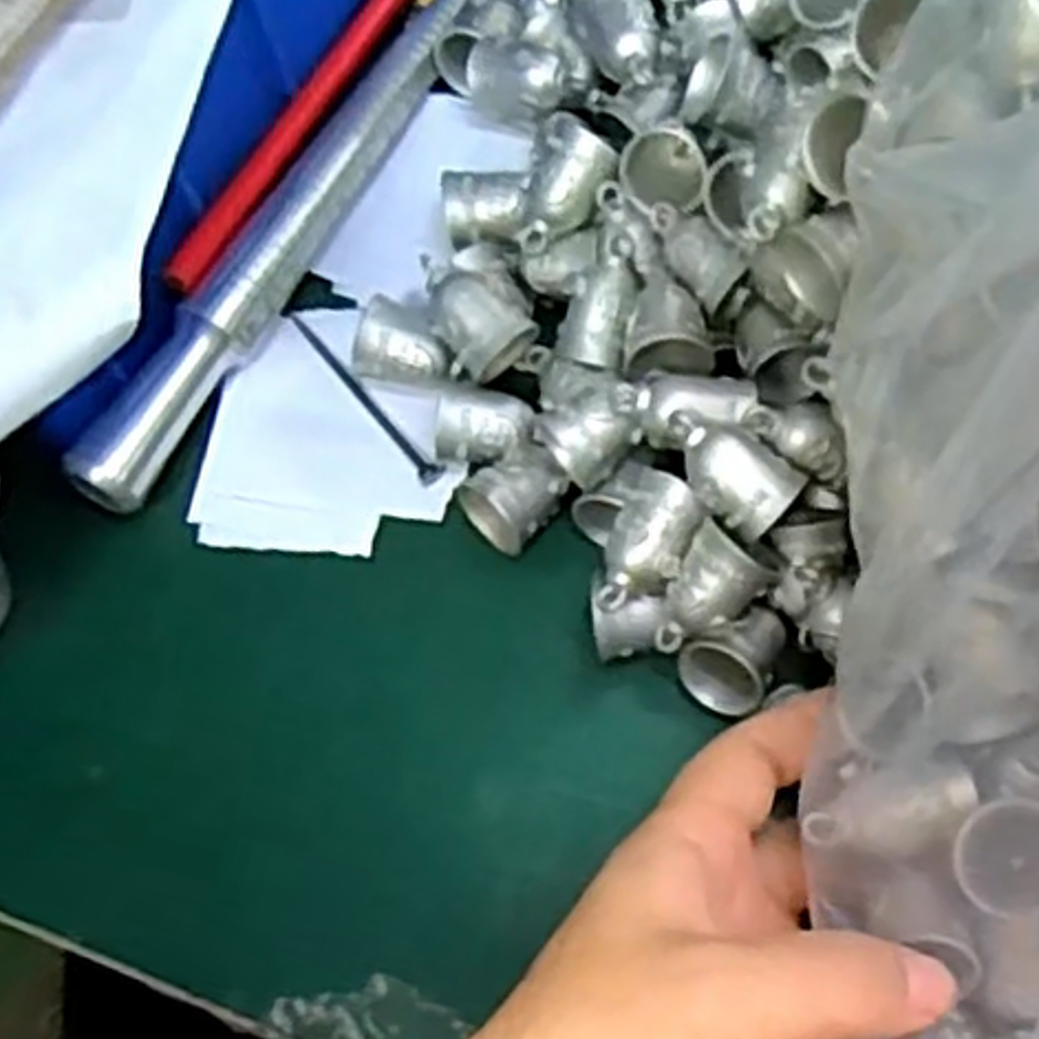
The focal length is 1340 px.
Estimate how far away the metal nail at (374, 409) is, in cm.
40.1
